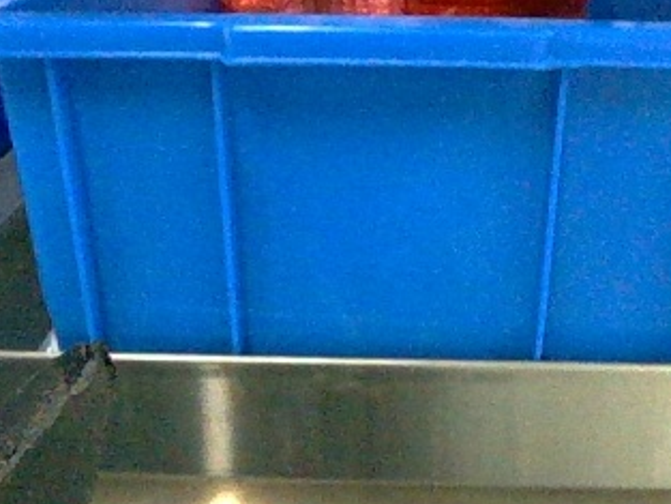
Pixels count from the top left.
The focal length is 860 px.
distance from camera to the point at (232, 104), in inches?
The range from the camera to the point at (232, 104) is 13.5 in.
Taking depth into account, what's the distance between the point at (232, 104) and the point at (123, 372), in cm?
As the crow flies, the point at (232, 104) to the point at (123, 372) is 13.6 cm.
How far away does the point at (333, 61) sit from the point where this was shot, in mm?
The camera is separated from the point at (333, 61) by 319 mm.
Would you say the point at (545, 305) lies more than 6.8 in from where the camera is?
Yes.
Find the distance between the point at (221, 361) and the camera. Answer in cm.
Seen from the camera, the point at (221, 361) lies at a depth of 39.0 cm.
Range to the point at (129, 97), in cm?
The estimated depth of the point at (129, 97) from the camera is 34.7 cm.
